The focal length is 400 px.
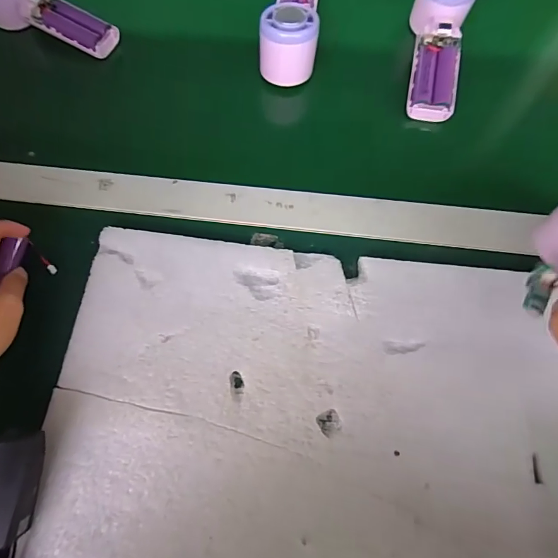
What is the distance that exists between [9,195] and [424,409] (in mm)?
415

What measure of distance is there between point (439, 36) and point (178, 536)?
50.3cm

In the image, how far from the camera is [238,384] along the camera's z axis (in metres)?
0.310

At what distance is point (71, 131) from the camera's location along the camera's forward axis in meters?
0.415

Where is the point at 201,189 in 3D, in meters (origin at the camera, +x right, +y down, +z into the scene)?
(-0.074, -0.085, 0.373)

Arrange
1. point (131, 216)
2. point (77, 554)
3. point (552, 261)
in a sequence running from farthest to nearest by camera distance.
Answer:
point (131, 216)
point (552, 261)
point (77, 554)

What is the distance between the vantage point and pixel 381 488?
11.12 inches

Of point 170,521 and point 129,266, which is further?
point 129,266

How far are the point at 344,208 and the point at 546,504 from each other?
0.868 feet

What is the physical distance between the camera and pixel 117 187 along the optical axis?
1.224ft

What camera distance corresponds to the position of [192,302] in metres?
0.323

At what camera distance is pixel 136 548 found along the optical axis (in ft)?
0.855

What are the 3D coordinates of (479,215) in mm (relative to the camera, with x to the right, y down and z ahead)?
(165, -53, 344)

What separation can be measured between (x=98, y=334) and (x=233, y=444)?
14.0 cm

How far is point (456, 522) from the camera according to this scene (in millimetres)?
275

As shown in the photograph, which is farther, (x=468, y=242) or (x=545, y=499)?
(x=468, y=242)

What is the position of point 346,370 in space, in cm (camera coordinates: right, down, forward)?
(5.2, 7.1, 31.1)

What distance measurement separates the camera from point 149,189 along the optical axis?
14.58 inches

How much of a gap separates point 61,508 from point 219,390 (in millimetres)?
137

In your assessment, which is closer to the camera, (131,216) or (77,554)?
(77,554)

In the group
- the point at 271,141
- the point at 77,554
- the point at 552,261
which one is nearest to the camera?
the point at 77,554

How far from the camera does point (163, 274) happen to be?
12.94 inches

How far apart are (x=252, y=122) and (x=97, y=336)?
299mm
